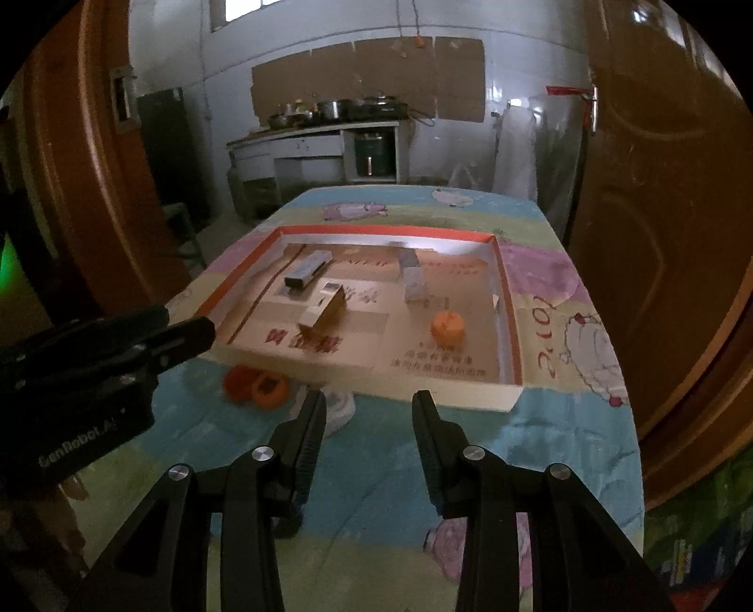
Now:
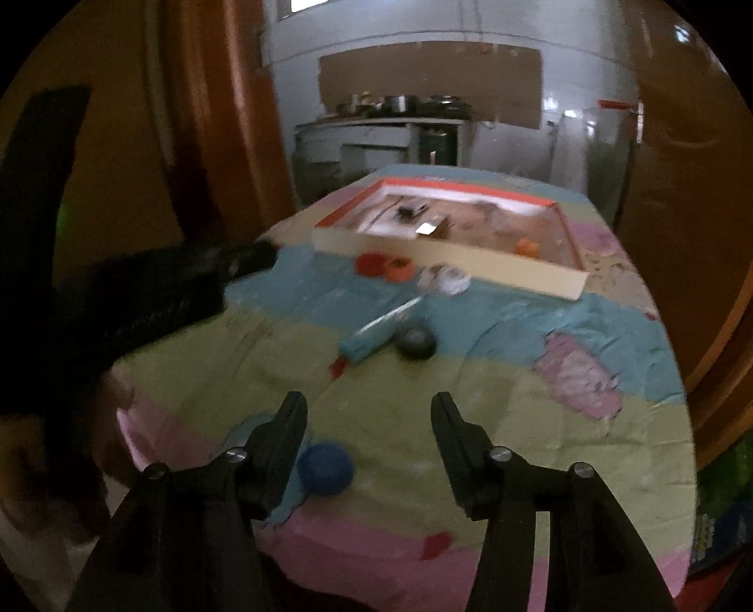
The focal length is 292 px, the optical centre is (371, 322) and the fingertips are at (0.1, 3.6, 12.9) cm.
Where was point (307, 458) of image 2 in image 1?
out of view
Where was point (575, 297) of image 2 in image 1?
[507, 409]
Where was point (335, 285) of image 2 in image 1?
[204, 414]
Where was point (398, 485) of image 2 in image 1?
out of view
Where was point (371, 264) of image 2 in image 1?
[238, 387]
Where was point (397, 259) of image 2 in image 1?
[267, 378]
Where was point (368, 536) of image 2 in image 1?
out of view
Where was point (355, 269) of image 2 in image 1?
[224, 392]
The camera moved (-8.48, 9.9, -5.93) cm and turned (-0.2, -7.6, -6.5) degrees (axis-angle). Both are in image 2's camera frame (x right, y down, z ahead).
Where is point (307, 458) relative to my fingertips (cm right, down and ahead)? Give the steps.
Match in image 1: out of view, so can't triangulate
Depth by eye ≈ 14.1 cm
Right of the camera ≈ -3.4 cm
Down from the camera ≈ 7.3 cm
From the fingertips = (right, down, depth) − fingertips = (-3.4, 7.3, 14.1) − (0.1, 3.6, 12.9) = (-3.5, 3.7, 1.2) cm
Between the fingers? no
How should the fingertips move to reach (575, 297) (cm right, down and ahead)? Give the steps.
Match in image 1: (507, 409)
Lens distortion: too large to triangulate
Depth by eye ≈ 23.3 cm
Right of the camera ≈ 19.9 cm
Down from the camera ≈ -2.4 cm
From the fingertips = (right, down, depth) − fingertips = (19.9, -2.4, 23.3) − (0.1, 3.6, 12.9) = (19.8, -6.0, 10.4) cm
Between the fingers? no
